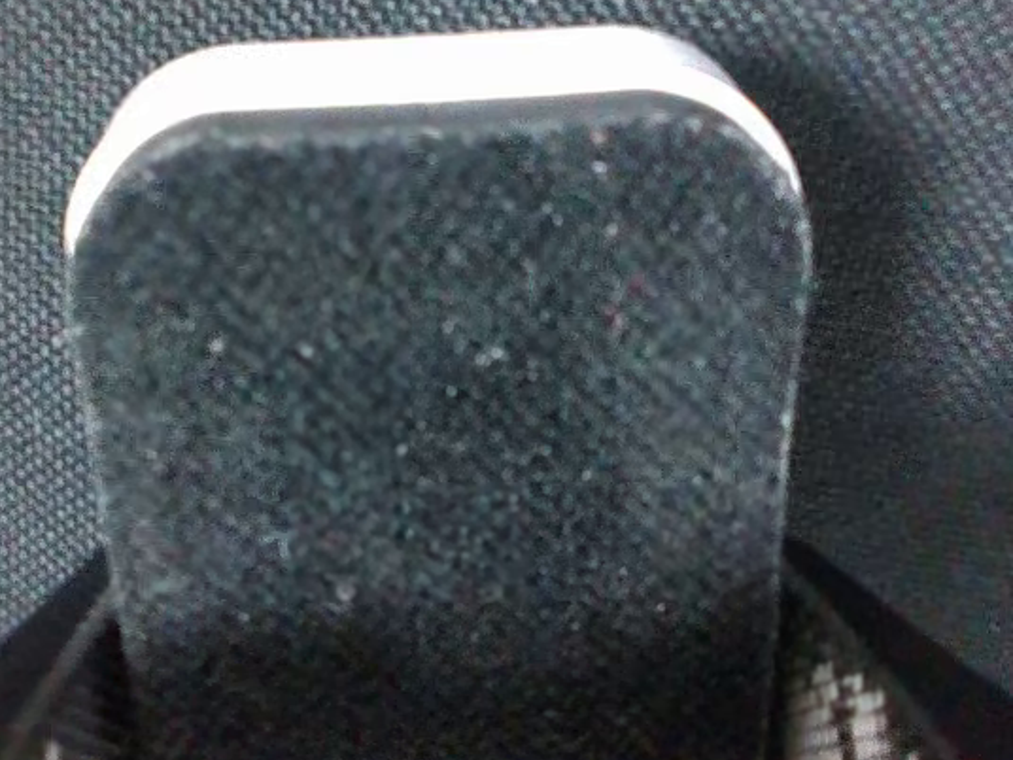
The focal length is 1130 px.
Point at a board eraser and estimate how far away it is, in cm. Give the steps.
Pixel: (435, 310)
Opposite edges: (87, 405), (792, 405)
Size in pixels = 792 - 87 = 705 px
Real size ≈ 5.6 cm
Depth = focal length · real size / size in pixels = 1130 · 5.6 / 705 = 9.0 cm
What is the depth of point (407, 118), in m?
0.084
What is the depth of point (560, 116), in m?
0.084
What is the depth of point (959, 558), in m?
0.149
